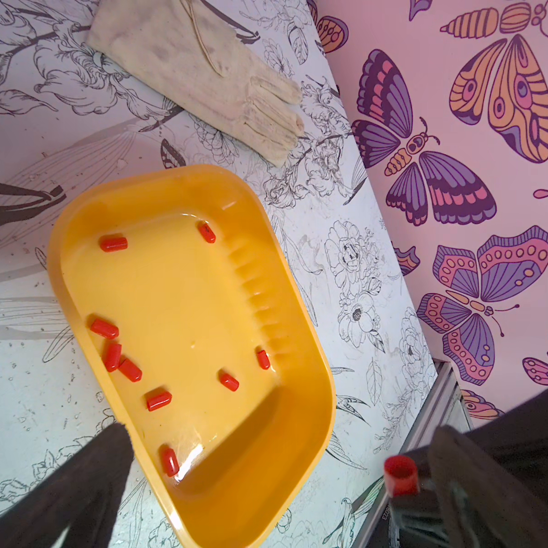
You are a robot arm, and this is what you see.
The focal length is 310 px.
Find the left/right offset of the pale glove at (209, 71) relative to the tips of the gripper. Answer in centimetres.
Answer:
Relative to the jaws, the side-to-side position of the pale glove at (209, 71) is 8.1 centimetres to the left.
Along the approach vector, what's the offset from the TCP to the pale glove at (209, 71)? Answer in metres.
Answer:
Looking down the gripper's axis, the fingertips are behind the pale glove at (209, 71) by 0.337 metres.
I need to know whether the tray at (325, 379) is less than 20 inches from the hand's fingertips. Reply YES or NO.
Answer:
YES
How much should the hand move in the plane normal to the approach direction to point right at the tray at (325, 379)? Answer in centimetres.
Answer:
The alignment correction needed for the tray at (325, 379) in the tool frame is 4.1 centimetres to the right and 13.1 centimetres down.
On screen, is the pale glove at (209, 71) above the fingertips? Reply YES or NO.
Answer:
YES.
